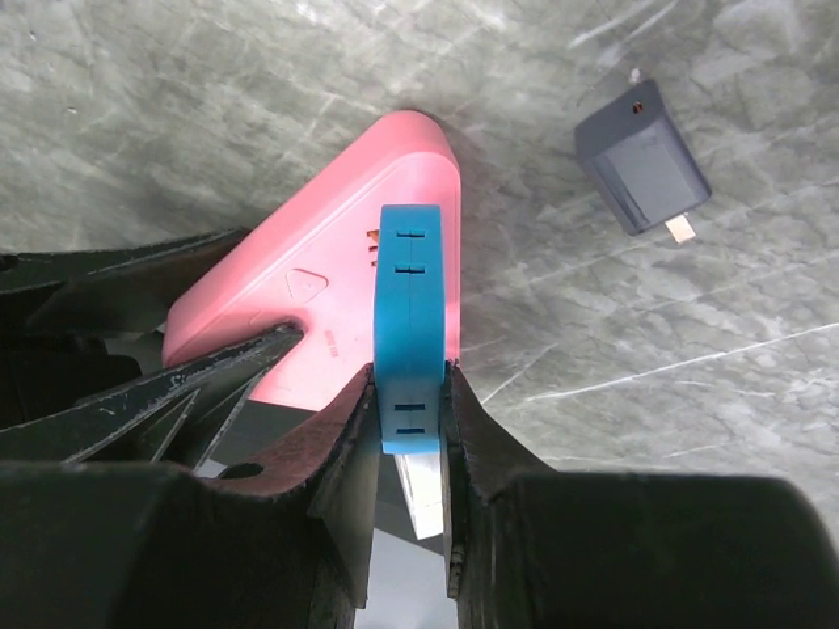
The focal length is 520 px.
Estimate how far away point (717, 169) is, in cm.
17.6
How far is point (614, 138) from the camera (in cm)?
15.0
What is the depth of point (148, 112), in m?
0.196
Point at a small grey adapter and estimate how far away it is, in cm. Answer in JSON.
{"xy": [633, 153], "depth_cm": 14.8}
